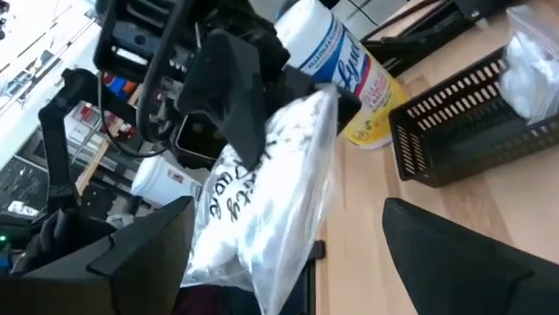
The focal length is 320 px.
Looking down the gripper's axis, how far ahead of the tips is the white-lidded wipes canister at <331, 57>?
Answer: Close to 29.9 cm.
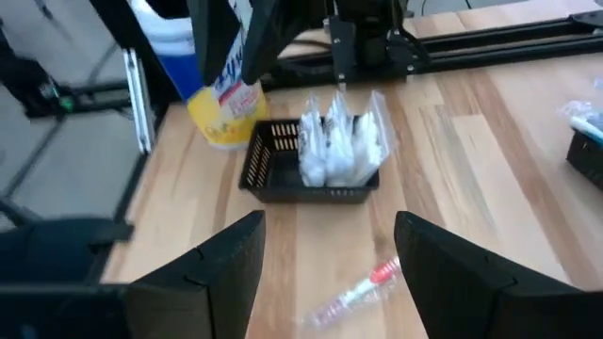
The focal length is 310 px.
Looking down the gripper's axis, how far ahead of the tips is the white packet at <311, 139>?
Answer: Close to 23.8 cm.
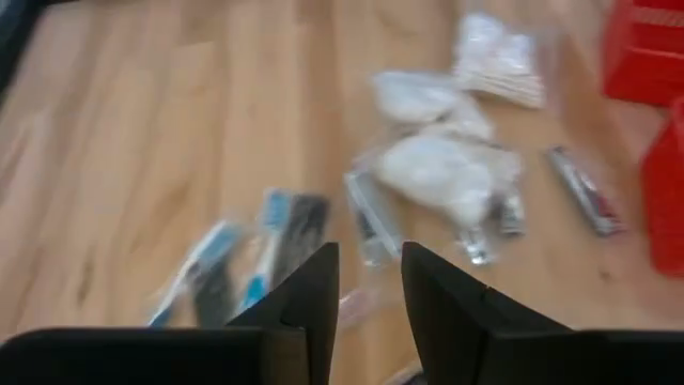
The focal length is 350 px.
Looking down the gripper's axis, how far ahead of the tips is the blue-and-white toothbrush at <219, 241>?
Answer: Close to 13.6 cm.
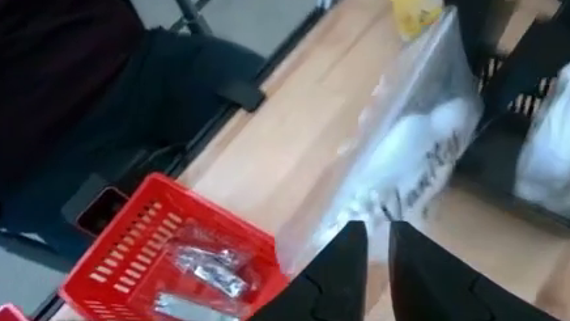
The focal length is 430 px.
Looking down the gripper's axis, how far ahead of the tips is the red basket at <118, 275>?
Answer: Close to 19.7 cm.
